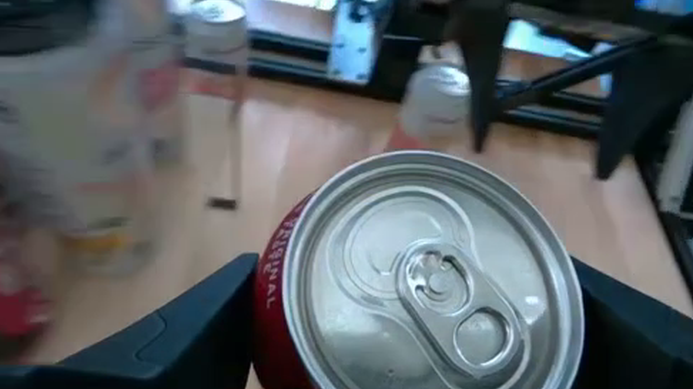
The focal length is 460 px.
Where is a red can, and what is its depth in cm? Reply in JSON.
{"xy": [417, 311], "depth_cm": 7.4}
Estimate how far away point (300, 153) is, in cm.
52.5
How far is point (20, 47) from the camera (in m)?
0.139
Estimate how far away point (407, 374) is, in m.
0.073
